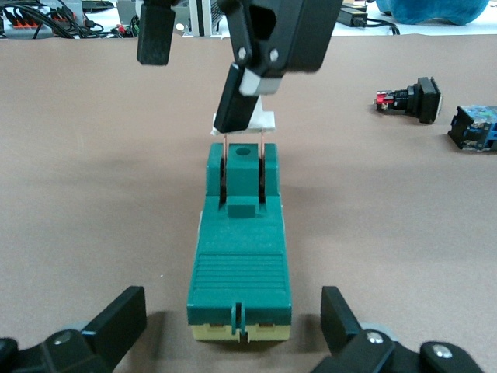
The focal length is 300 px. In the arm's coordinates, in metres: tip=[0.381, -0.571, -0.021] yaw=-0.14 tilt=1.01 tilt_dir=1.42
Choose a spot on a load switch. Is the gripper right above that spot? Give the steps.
Load switch: pixel (238, 256)
Spot straight below the gripper: (232, 303)
Offset right in the picture ≈ 0.004 m
Offset up in the picture ≈ -0.002 m
Picture right, in the arm's axes = (cos(yaw), sin(yaw)) = (cos(-0.14), sin(-0.14)) = (0.990, -0.140)
Picture up, in the arm's axes = (-sin(yaw), cos(yaw)) = (0.140, 0.990)
Move = offset right · picture right + offset up · picture up = 0.004 · (0.990, -0.140) + (-0.002) · (0.140, 0.990) = (0.004, -0.003) m
Target = tip + move = (0.381, -0.571) + (0.004, -0.003) = (0.385, -0.574) m
Length of the move = √(0.004² + (-0.003)²) = 0.005 m
Lined up (within 0.02 m)? 0.005 < 0.02, so yes
